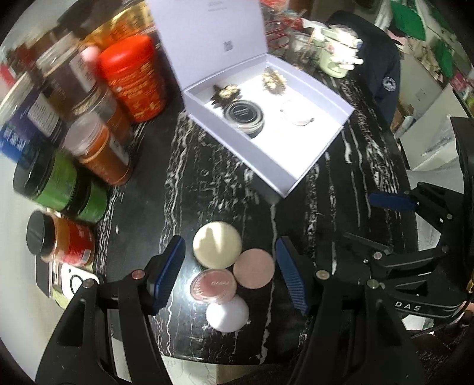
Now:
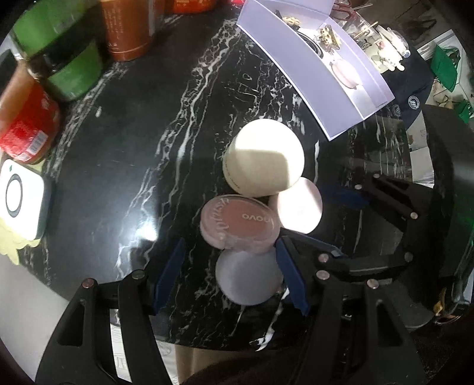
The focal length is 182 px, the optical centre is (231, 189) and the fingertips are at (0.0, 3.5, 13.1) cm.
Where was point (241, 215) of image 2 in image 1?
[211, 283]
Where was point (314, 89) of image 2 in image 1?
[257, 163]
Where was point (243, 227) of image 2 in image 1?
[212, 290]
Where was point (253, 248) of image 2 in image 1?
[221, 300]
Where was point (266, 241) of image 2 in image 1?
[226, 296]
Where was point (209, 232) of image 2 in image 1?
[194, 297]
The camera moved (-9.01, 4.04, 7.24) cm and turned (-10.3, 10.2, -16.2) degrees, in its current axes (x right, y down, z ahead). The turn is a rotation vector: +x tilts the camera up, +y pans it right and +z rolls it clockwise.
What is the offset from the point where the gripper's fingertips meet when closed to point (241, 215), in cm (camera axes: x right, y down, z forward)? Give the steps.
Match in image 1: (211, 283)
Lens distortion: too large to triangulate
Depth by eye ≈ 12.6 cm
Right of the camera = (x - centre x) · depth / focal length = (241 - 231) · 12.6 / 182 = 0.7 cm
Down from the camera = (y - centre y) · depth / focal length = (215 - 189) · 12.6 / 182 = 1.8 cm
From the fingertips = (right, down, depth) - fingertips = (0.7, 1.8, 12.6) - (0.0, 3.5, 13.1) = (0.7, -1.7, -0.5) cm
Between the fingers? maybe
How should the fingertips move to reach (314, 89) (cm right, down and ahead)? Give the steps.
Match in image 1: (257, 163)
Lens distortion: too large to triangulate
Depth by eye ≈ 17.7 cm
Right of the camera ≈ 9.9 cm
Down from the camera ≈ -11.9 cm
From the fingertips = (right, down, depth) - fingertips = (9.9, -11.9, 17.7) - (0.0, 3.5, 13.1) = (9.9, -15.4, 4.6) cm
Between the fingers? no
